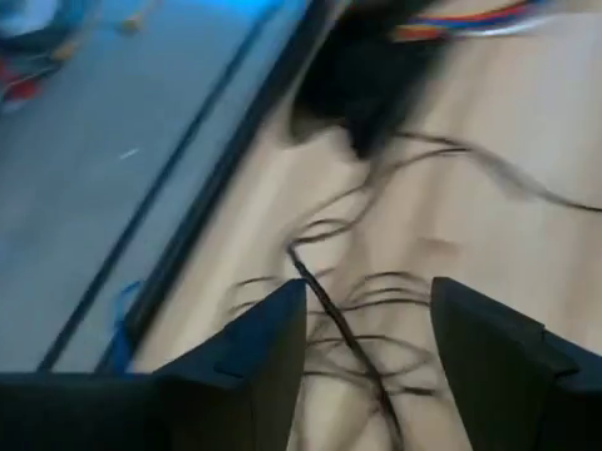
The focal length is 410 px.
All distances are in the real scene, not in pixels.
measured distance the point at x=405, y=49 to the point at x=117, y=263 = 1.505 m
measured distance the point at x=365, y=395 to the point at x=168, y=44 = 2.376 m
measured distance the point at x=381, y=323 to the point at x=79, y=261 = 1.721 m
